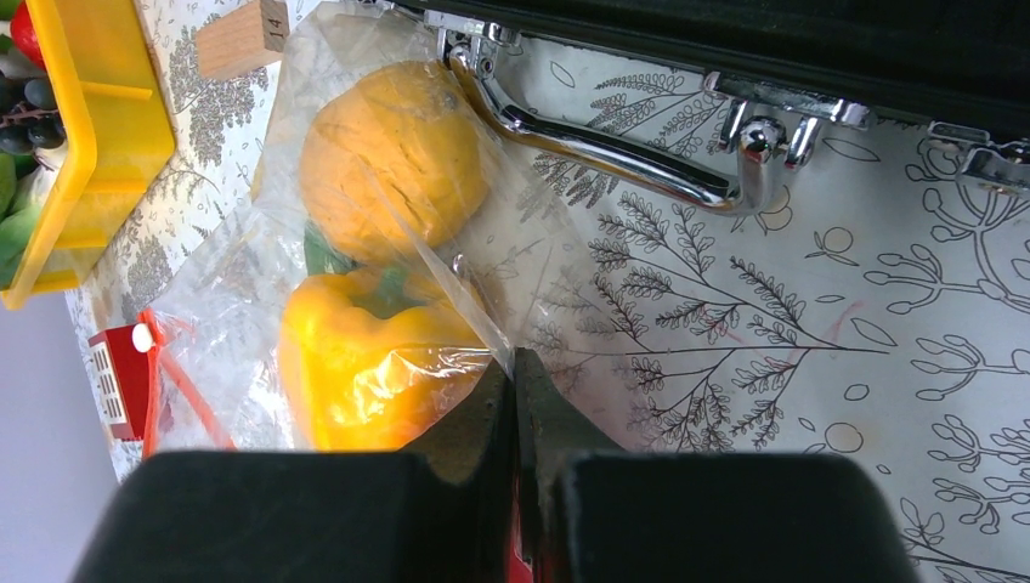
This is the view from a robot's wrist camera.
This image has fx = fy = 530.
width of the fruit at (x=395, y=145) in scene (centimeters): 6.4
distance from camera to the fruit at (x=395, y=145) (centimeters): 16.2
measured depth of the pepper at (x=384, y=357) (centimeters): 14.8
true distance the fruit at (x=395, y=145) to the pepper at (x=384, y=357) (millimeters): 66
